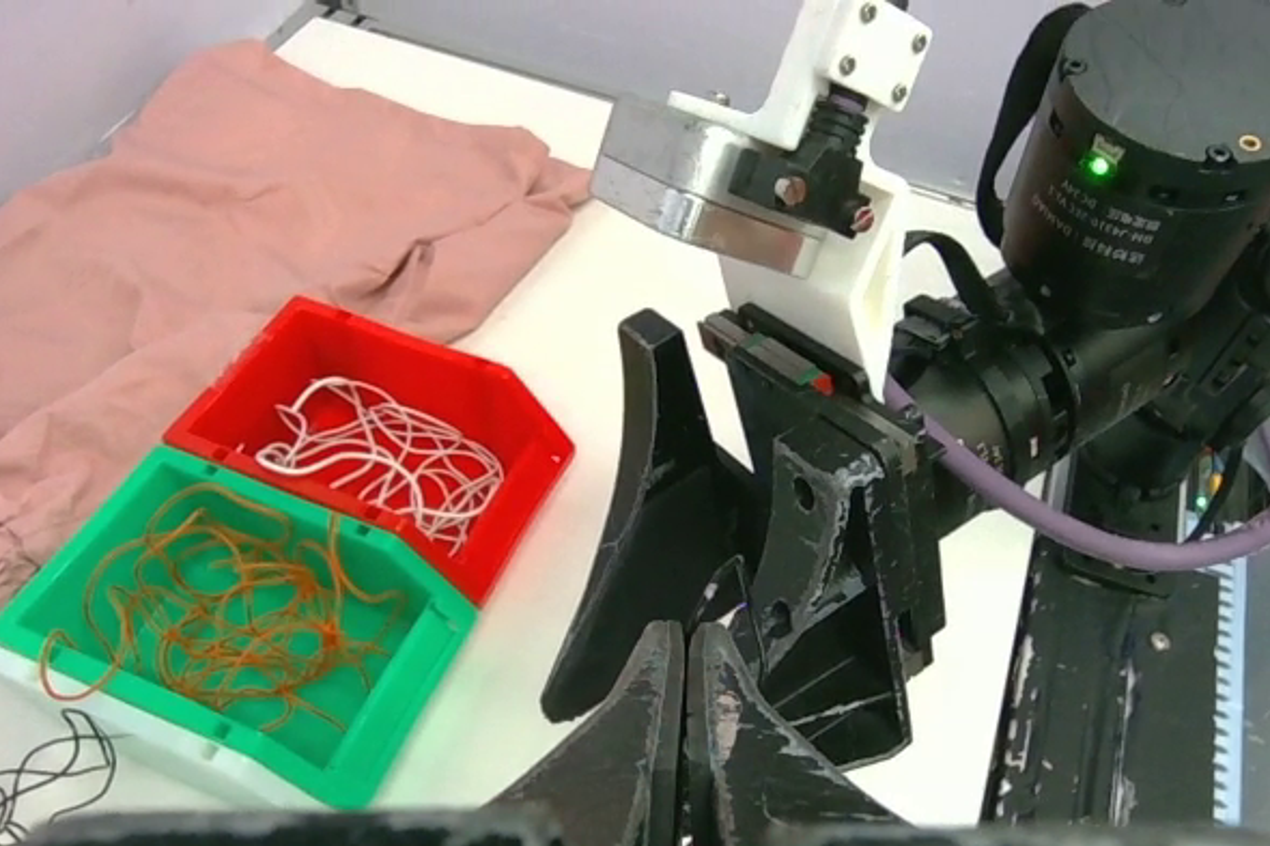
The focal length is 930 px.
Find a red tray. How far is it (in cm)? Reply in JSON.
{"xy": [319, 343], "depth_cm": 54.5}
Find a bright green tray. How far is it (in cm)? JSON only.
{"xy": [48, 608], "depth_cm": 42.6}
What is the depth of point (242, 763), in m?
0.394
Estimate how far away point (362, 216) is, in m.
0.664
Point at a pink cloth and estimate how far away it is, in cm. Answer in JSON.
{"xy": [283, 188], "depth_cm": 66.9}
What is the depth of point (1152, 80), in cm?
19.6
